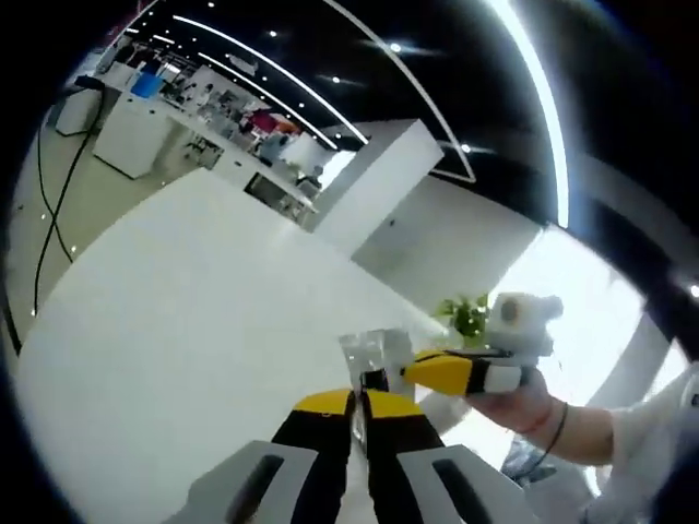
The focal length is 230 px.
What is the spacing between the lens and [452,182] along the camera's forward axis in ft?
10.101

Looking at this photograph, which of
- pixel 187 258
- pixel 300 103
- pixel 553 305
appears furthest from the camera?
pixel 300 103

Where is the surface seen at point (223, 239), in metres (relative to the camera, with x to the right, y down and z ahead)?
(-0.291, -0.093, 0.422)

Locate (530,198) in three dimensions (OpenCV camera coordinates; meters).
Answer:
(2.096, -1.054, 2.145)

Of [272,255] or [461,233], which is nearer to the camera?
[272,255]

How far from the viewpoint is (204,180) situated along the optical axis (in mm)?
598

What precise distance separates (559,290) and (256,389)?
269.3 centimetres

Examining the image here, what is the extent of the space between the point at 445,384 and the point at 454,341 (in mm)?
1047

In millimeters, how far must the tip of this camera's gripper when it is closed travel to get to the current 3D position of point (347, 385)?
254

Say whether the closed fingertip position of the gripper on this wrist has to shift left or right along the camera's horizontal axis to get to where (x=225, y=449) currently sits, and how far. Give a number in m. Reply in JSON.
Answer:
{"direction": "left", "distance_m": 0.114}

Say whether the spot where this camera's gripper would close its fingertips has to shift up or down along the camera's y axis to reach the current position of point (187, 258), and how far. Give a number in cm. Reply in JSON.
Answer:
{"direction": "up", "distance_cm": 9.0}

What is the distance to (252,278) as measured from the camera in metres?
0.400

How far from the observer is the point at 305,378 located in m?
0.296

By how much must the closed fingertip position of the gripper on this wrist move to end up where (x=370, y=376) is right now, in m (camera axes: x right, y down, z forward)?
(0.009, 0.004, 0.004)

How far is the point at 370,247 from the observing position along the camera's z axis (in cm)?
360.0

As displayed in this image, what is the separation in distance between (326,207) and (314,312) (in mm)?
2449

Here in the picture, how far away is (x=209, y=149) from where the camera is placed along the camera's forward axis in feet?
9.793

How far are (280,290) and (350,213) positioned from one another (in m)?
2.417

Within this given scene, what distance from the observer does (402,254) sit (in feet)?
10.422

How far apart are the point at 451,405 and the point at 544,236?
8.926 ft

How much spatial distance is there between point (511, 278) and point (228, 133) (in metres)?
4.833

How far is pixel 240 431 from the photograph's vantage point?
0.533 ft

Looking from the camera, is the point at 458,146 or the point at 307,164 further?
the point at 307,164

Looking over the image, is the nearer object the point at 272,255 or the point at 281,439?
the point at 281,439

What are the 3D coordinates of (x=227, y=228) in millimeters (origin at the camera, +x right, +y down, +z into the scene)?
(-319, -131, 477)

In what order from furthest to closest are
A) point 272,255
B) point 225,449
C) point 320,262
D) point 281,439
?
point 320,262, point 272,255, point 225,449, point 281,439

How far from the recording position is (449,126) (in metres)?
2.178
